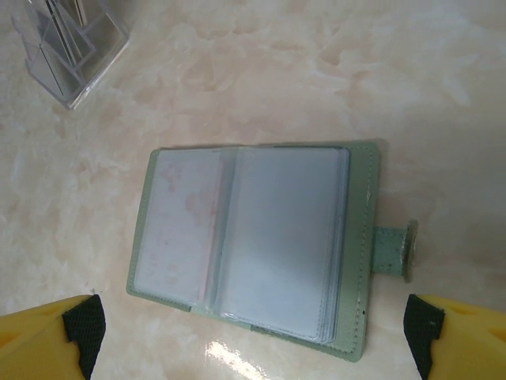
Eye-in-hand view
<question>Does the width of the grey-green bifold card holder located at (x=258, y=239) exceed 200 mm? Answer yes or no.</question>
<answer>No.</answer>
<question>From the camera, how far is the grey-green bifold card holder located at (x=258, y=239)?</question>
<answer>Around 0.175 m.</answer>
